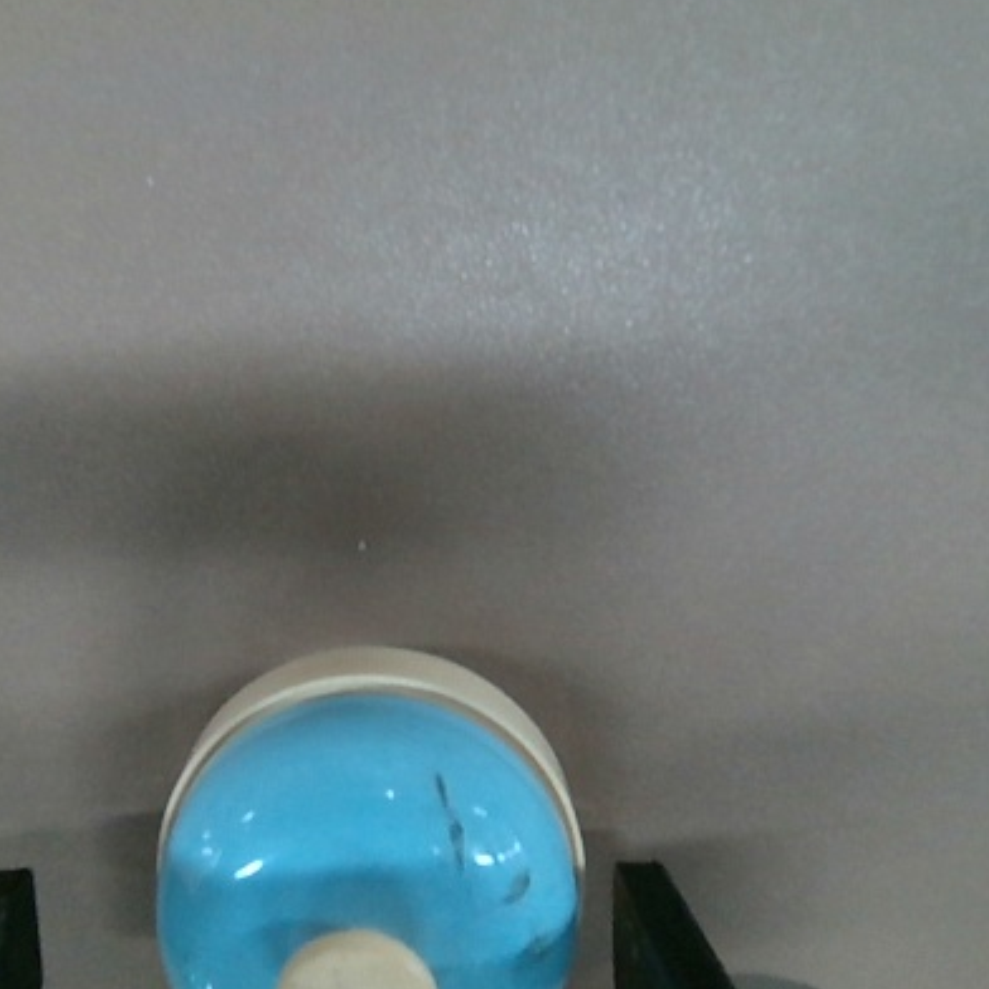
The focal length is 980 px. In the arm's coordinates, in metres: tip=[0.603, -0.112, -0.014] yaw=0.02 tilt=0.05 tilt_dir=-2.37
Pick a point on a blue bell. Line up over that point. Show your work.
Blue bell: at (372, 904)
Where the gripper would land: (325, 884)
Error right in the image ~ 0.010 m
Error up in the image ~ 0.020 m (measured parallel to the ground, though from here the point appears below the landing spot)
Image right, in the arm's axes = (cos(yaw), sin(yaw)) = (cos(0.02), sin(0.02)) = (1.000, 0.020)
Image up, in the arm's axes = (-sin(yaw), cos(yaw)) = (-0.020, 1.000)
Move = error right * image right + error up * image up = 0.010 * (1.000, 0.020) + 0.020 * (-0.020, 1.000) = (0.010, 0.020) m
New position = tip + move = (0.603, -0.112) + (0.010, 0.020) = (0.613, -0.092) m
Distance to move = sqrt(0.010**2 + 0.020**2) = 0.022 m
Lined up already (within 0.02 m)? 0.022 >= 0.02, so no
